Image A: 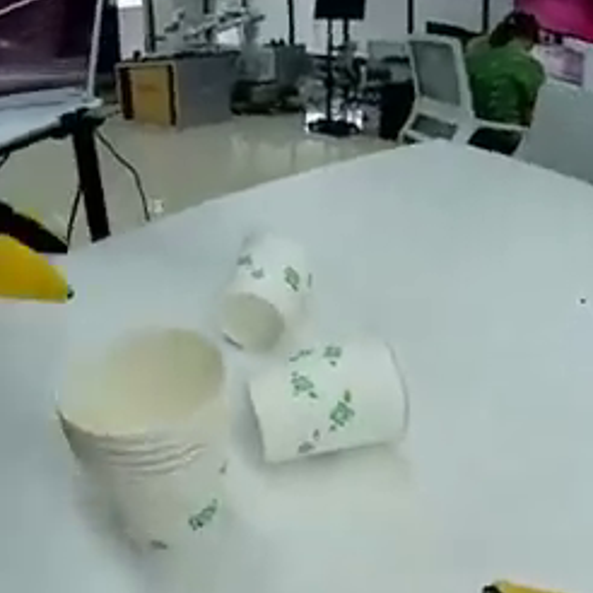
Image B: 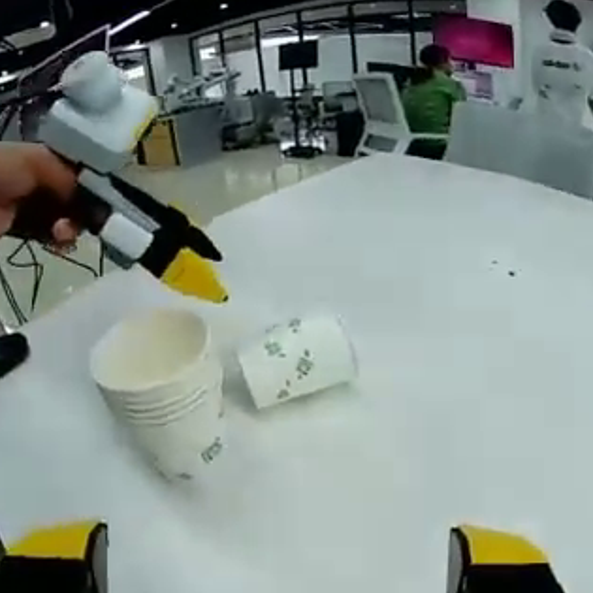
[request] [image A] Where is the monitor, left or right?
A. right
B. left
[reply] B. left
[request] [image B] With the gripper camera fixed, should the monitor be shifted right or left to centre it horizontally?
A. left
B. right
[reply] A. left
